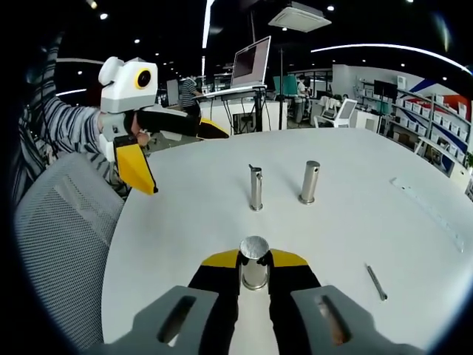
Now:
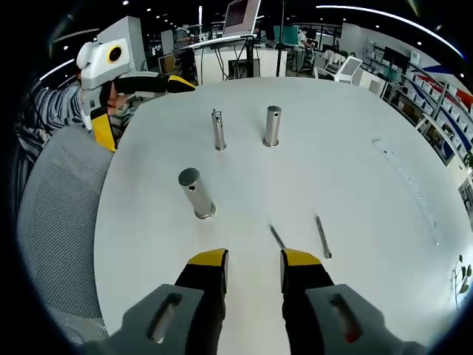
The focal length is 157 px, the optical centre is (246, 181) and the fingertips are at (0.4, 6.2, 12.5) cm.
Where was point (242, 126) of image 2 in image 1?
[273, 183]
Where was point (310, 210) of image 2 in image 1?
[359, 261]
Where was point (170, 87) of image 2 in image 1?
[201, 131]
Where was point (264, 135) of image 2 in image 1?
[301, 192]
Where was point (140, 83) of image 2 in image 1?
[166, 121]
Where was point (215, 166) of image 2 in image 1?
[254, 228]
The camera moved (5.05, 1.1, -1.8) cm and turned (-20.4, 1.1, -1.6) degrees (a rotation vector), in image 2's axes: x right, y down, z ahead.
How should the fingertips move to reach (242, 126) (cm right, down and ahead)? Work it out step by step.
Same point in image 1: (273, 183)
Lens distortion: small
Corrected for the turn = (273, 183) rotated by (20.4, -1.1, 1.6) degrees = (272, 126)
Parallax in x = 272 - 242 = 30 px
Pixels from centre = 272 - 246 = 26 px
Depth = (focal length * move right - pixels from centre * move ahead) / parallax = (157 * 5.05 - 26 * (-1.8)) / 30 = (792.85 - (-46.8)) / 30 = 839.65 / 30 = 28.0 cm
Right of the camera ~ -0.6 cm
Down from the camera ~ -10.3 cm
Offset = (right, down, depth) - fingertips = (-0.6, -10.3, 28.0) - (0.4, 6.2, 12.5) = (-1.0, -16.5, 15.5) cm
Between the fingers? no
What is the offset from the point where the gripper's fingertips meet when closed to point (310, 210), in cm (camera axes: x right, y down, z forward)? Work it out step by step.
Same point in image 1: (359, 261)
Lens distortion: too large to triangulate
Depth by eye ~ 17.5 cm
Right of the camera ~ 7.7 cm
Down from the camera ~ 3.5 cm
Offset = (right, down, depth) - fingertips = (7.7, 3.5, 17.5) - (0.4, 6.2, 12.5) = (7.3, -2.7, 5.0) cm
Between the fingers? no
